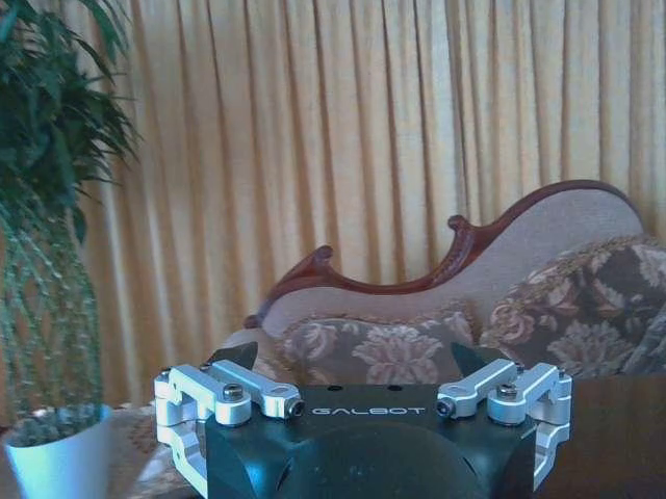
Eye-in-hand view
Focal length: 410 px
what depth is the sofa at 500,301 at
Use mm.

The depth is 1501mm.

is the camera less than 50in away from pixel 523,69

Nope.

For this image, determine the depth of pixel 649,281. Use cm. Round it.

I'd say 140cm.

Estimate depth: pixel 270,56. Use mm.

Around 2048mm.

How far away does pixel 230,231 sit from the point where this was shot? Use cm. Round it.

It's 214cm away.

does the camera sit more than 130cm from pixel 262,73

Yep.

